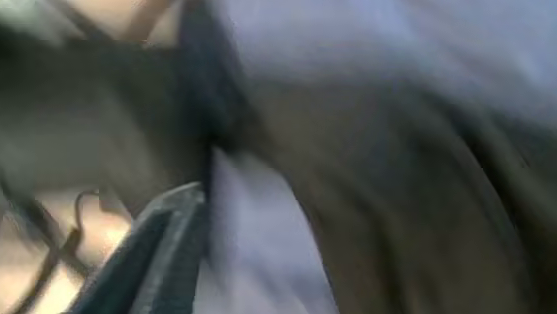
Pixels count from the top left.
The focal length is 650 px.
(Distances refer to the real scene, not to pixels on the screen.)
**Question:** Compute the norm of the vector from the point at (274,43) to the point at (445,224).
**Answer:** Somewhere around 170 mm.

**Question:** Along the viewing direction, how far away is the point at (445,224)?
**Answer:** Depth: 297 mm.

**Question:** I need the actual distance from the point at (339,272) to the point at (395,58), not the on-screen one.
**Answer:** Close to 121 mm.

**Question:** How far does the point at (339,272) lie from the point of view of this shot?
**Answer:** I'd say 332 mm.

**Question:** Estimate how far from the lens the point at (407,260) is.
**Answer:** 303 mm from the camera.

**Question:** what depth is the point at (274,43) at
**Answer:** That's 406 mm.

